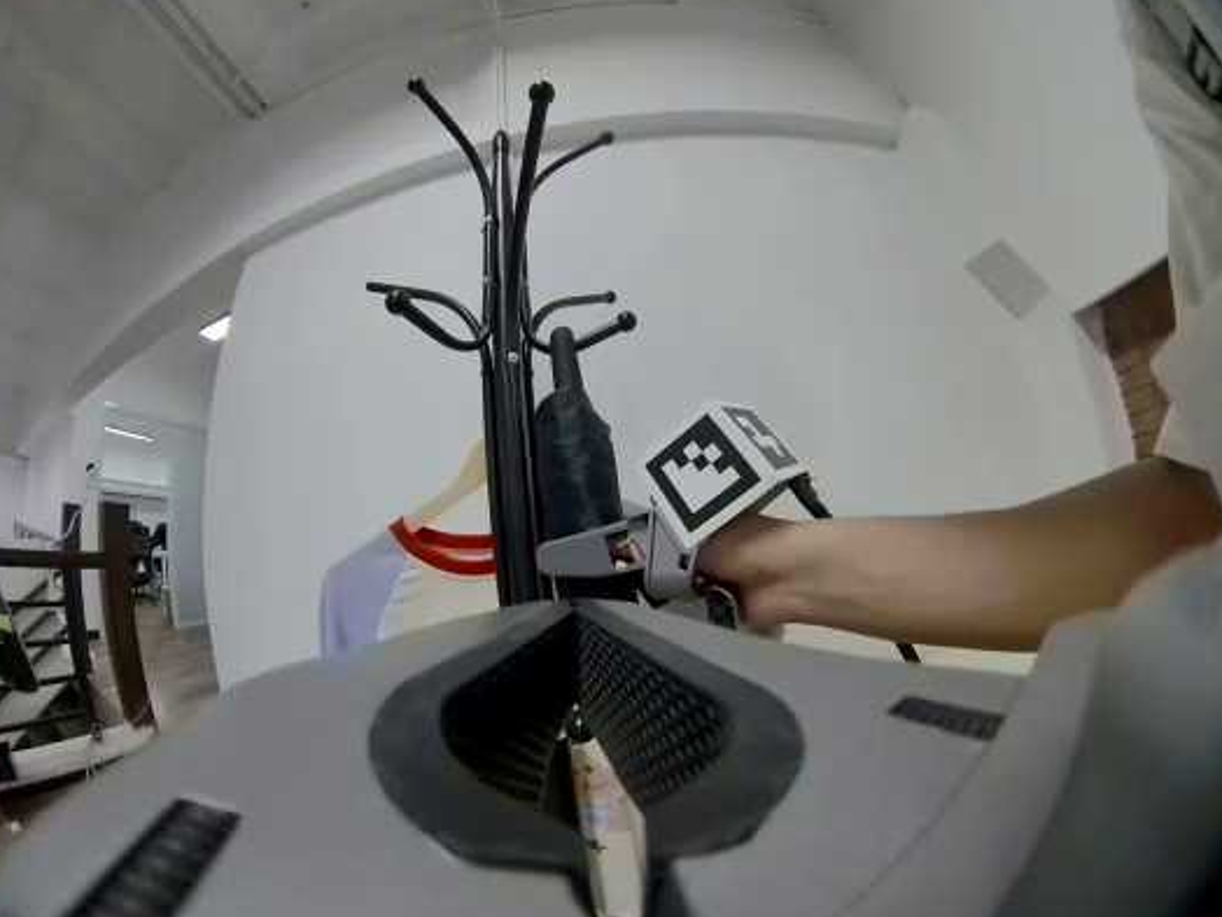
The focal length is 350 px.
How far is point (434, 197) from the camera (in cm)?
89.2
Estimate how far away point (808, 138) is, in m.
0.795
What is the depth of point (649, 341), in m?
0.692
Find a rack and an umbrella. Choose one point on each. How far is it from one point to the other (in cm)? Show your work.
Rack: pixel (509, 288), depth: about 35.7 cm
Umbrella: pixel (574, 451), depth: about 29.3 cm
Gap in the image plane: about 18.0 cm
Depth gap = 35.7 - 29.3 = 6.4 cm
Total distance = sqrt(gap in the image plane^2 + depth gap^2) = sqrt(18.0^2 + 6.4^2) = 19.1 cm
